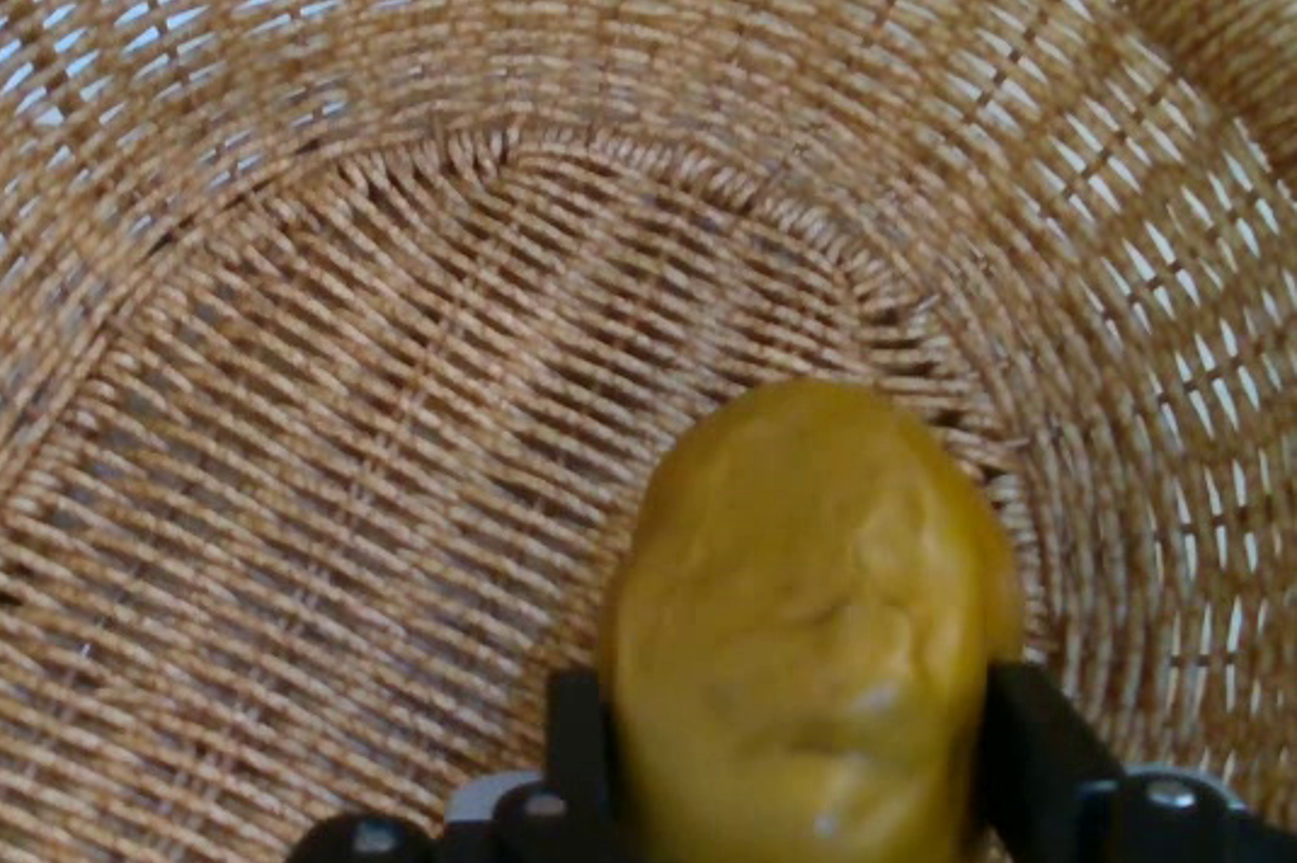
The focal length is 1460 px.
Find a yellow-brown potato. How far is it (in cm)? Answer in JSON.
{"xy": [815, 604], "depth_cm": 16.5}
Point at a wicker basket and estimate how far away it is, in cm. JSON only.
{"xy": [248, 289], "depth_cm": 27.1}
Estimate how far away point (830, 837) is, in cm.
15.7
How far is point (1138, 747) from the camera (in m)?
0.236
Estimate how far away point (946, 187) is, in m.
0.271
